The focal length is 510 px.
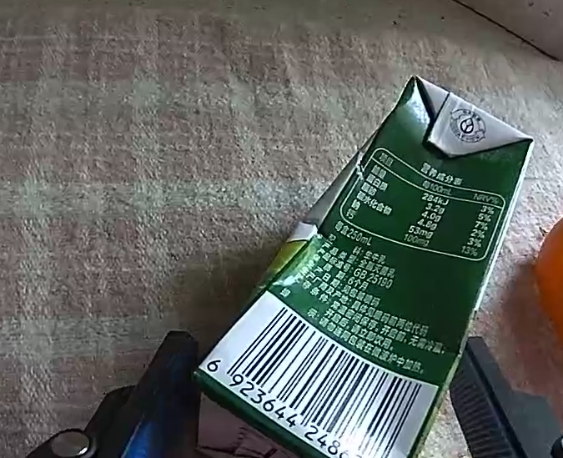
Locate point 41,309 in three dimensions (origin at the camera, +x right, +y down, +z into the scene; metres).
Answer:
(-0.072, 0.024, 0.141)

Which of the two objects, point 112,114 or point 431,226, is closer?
point 431,226

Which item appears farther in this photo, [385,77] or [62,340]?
[385,77]

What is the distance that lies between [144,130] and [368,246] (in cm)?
10.7

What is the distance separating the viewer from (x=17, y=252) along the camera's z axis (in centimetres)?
14.7

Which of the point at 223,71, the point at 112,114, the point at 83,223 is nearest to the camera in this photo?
the point at 83,223

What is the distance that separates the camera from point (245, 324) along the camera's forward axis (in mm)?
92

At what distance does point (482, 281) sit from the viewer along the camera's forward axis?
101 mm

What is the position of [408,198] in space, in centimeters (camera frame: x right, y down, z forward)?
(3.0, -0.7, 11.8)

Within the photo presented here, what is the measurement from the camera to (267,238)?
0.171 metres

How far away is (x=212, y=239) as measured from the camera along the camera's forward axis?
0.546ft

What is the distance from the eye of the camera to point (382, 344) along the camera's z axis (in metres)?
0.096

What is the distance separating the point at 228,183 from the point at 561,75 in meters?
0.231

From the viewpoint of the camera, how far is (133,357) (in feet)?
0.461

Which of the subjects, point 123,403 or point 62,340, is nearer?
point 123,403

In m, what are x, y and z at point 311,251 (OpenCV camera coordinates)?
(0.006, 0.005, 0.109)

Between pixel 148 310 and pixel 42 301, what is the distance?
33 millimetres

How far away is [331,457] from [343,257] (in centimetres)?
4.5

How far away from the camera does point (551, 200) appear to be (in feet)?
0.706

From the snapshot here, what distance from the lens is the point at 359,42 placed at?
0.752 ft

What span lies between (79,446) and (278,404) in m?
0.035

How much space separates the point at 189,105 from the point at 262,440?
14.1 cm

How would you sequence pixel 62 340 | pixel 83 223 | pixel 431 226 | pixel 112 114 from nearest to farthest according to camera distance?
1. pixel 431 226
2. pixel 62 340
3. pixel 83 223
4. pixel 112 114
